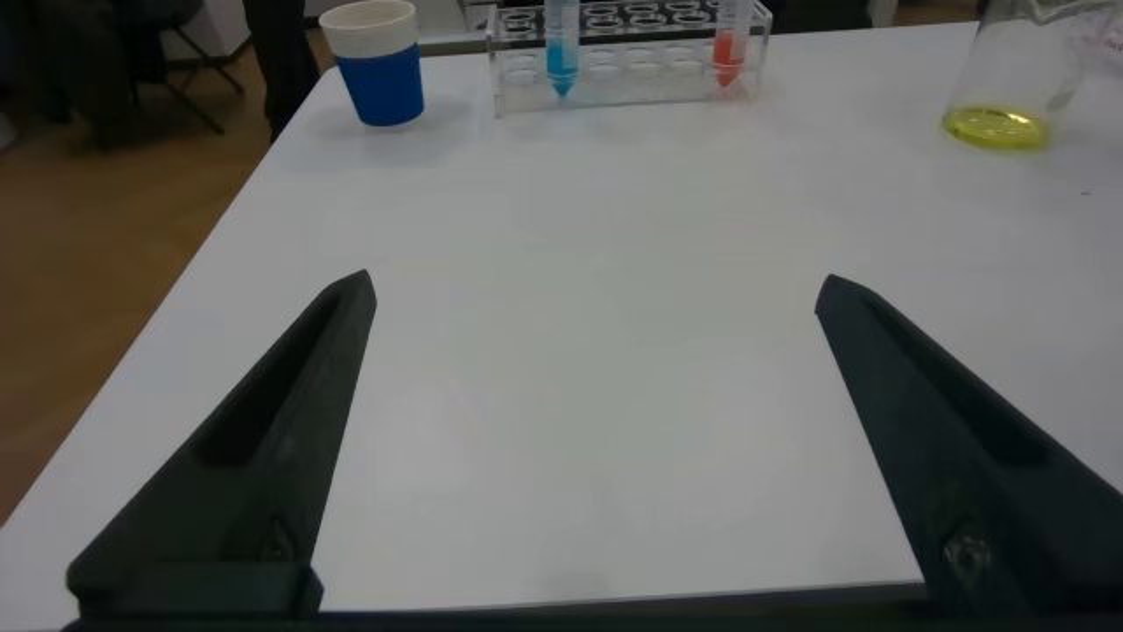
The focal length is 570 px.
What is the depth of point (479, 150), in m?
0.469
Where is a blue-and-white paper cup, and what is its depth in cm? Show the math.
Location: (372, 78)
Endpoints: (339, 67), (417, 58)
Size in the image = sqrt((417 - 339)^2 + (67 - 58)^2) = 79 px
Real size: about 6.4 cm
Depth = focal length * real size / size in the image = 570 * 6.4 / 79 = 46.2 cm
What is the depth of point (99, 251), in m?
1.665
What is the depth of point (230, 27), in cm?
268.2
